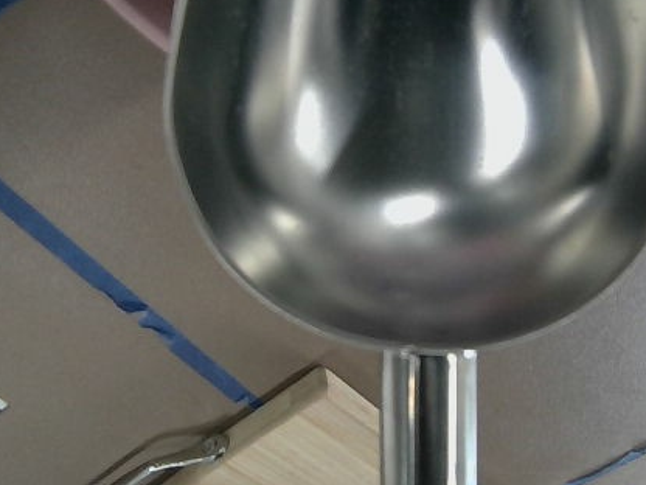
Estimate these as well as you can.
**Out of the spot at pixel <28, 154> and the spot at pixel <637, 327>, which is closer in?**
spot at pixel <28, 154>

**As seen in the photo, which lies farther from the camera: the spot at pixel <457, 167> or the spot at pixel <13, 415>?**
spot at pixel <13, 415>

**In this picture, how far from the camera is the spot at pixel <573, 291>? Use millimeters. Leave out the unit.**
121

**What is the true 3D distance from the spot at pixel <28, 154> to the spot at pixel <637, 327>? Use millimeters. Leave out the unit.**
292

**What depth would a depth sensor at the camera report for the spot at pixel <353, 115>? Use millimeters. Leave out the unit.**
115

**Camera distance of the spot at pixel <213, 154>? Use millimeters. Leave out the unit.**
123

**How far off is the spot at pixel <573, 291> from the spot at pixel <457, 167>? Use millimeters. Leave out the unit.**
30

